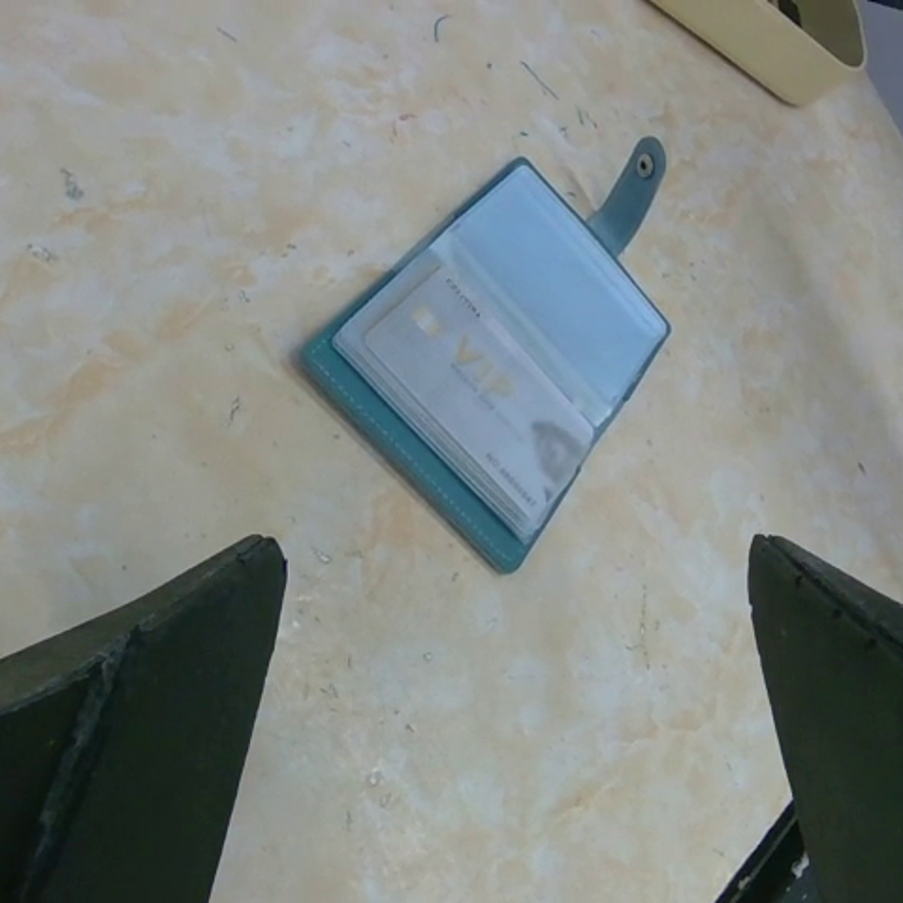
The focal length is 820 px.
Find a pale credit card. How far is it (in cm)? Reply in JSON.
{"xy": [441, 343], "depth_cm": 28.5}
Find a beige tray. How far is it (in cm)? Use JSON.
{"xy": [800, 61], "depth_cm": 48.1}
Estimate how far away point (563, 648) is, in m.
0.290
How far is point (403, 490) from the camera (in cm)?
27.3
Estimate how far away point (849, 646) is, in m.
0.105
